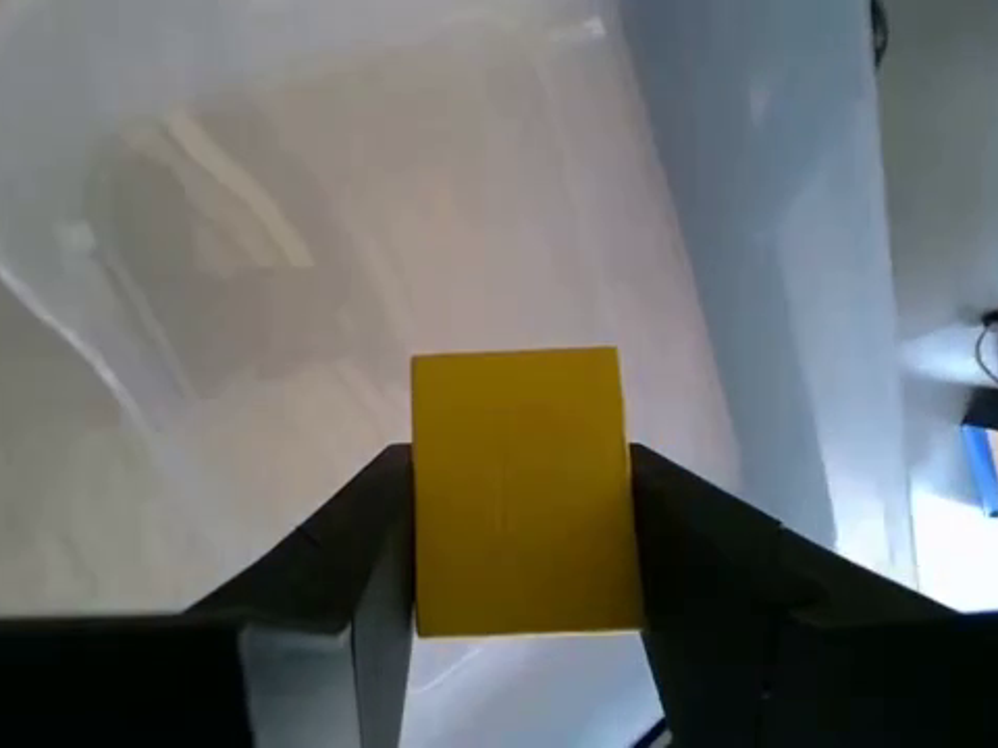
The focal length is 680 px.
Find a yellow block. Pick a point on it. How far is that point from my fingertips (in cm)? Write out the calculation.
Where the fingertips would meet: at (512, 489), depth ≈ 10.9 cm
Yellow block: at (516, 487), depth ≈ 8.9 cm
Ahead = object depth − fingertip depth = 8.9 − 10.9 = -2.0 cm
Right of the fingertips ≈ -0.1 cm
Down from the fingertips ≈ -0.4 cm
Distance = √(ahead² + right² + down²) = √((-2.0)² + (-0.1)² + (-0.4)²) = 2.0 cm
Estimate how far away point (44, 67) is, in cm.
13.4
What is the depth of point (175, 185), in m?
0.149
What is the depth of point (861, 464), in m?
0.293
